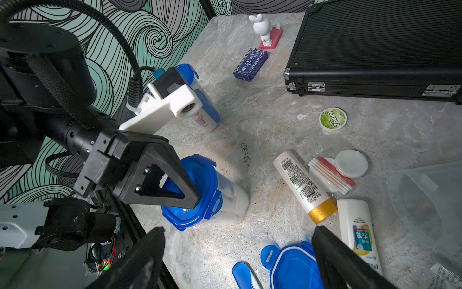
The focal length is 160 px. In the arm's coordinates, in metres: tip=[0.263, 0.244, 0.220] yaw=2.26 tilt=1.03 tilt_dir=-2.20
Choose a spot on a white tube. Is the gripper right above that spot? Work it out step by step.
White tube: at (320, 207)
Going straight down, the gripper lands at: (286, 240)
Offset right in the image ≈ 0.060 m
Offset up in the image ≈ 0.043 m
Image right, in the arm's axes = (cos(yaw), sin(yaw)) = (cos(2.26), sin(2.26)) = (-0.636, 0.772)
Image up, in the arm's axes = (-sin(yaw), cos(yaw)) = (-0.772, -0.636)
Move = offset right * image right + offset up * image up = 0.060 * (-0.636, 0.772) + 0.043 * (-0.772, -0.636) = (-0.071, 0.019) m
Target = tip + move = (0.263, 0.244) + (-0.071, 0.019) = (0.192, 0.263) m
Distance to move = sqrt((-0.071)^2 + 0.019^2) = 0.073 m
Lined up (within 0.02 m)? 0.073 >= 0.02, so no
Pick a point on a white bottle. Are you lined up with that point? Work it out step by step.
White bottle: at (356, 230)
Going straight down, the gripper lands at: (286, 240)
Offset right in the image ≈ 0.102 m
Offset up in the image ≈ 0.012 m
Image right, in the arm's axes = (cos(yaw), sin(yaw)) = (cos(2.26), sin(2.26)) = (-0.636, 0.772)
Image up, in the arm's axes = (-sin(yaw), cos(yaw)) = (-0.772, -0.636)
Move = offset right * image right + offset up * image up = 0.102 * (-0.636, 0.772) + 0.012 * (-0.772, -0.636) = (-0.074, 0.071) m
Target = tip + move = (0.263, 0.244) + (-0.074, 0.071) = (0.189, 0.315) m
Distance to move = sqrt((-0.074)^2 + 0.071^2) = 0.103 m
Lined up (within 0.02 m)? 0.103 >= 0.02, so no
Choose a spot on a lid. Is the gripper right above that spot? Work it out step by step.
Lid: at (183, 218)
Going straight down, the gripper lands at: (286, 240)
Offset right in the image ≈ -0.101 m
Offset up in the image ≈ 0.019 m
Image right, in the arm's axes = (cos(yaw), sin(yaw)) = (cos(2.26), sin(2.26)) = (-0.636, 0.772)
Image up, in the arm's axes = (-sin(yaw), cos(yaw)) = (-0.772, -0.636)
Move = offset right * image right + offset up * image up = -0.101 * (-0.636, 0.772) + 0.019 * (-0.772, -0.636) = (0.050, -0.090) m
Target = tip + move = (0.263, 0.244) + (0.050, -0.090) = (0.313, 0.154) m
Distance to move = sqrt(0.050^2 + (-0.090)^2) = 0.103 m
Lined up (within 0.02 m)? 0.103 >= 0.02, so no
